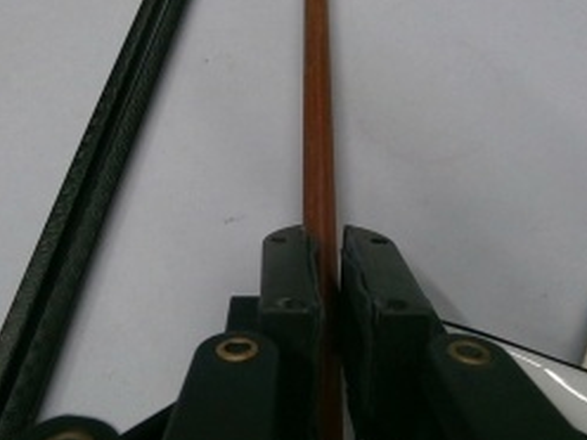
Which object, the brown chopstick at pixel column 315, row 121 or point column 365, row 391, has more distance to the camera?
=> brown chopstick at pixel column 315, row 121
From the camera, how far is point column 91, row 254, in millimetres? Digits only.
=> 120
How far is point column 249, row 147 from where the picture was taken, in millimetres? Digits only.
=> 131
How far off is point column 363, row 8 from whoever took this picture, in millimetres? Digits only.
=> 147
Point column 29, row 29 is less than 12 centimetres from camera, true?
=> no
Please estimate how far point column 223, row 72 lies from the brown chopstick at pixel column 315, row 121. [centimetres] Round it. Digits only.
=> 3
